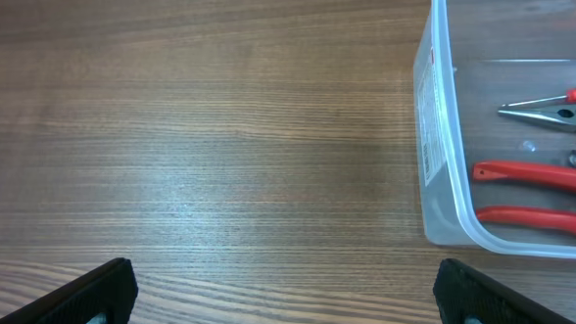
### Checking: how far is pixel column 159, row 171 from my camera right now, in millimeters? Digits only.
279

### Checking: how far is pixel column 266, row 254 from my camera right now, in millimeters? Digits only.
244

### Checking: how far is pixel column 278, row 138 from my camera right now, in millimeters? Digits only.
276

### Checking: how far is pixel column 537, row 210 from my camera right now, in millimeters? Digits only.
221

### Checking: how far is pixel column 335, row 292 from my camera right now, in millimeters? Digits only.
229

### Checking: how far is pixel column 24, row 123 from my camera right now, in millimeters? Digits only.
314

